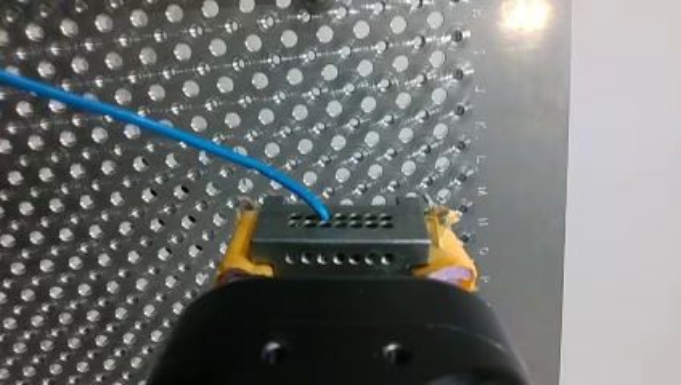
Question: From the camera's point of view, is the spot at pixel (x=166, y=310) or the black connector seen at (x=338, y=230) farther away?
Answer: the spot at pixel (x=166, y=310)

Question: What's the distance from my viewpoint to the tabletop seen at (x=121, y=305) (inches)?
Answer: 12.9 inches

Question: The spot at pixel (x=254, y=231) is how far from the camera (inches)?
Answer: 4.9 inches

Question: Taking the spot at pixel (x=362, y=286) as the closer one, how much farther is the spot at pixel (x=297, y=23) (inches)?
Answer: 7.1 inches

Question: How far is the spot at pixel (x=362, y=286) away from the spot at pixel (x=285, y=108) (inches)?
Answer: 8.3 inches

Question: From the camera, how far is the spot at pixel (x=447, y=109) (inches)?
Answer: 11.0 inches

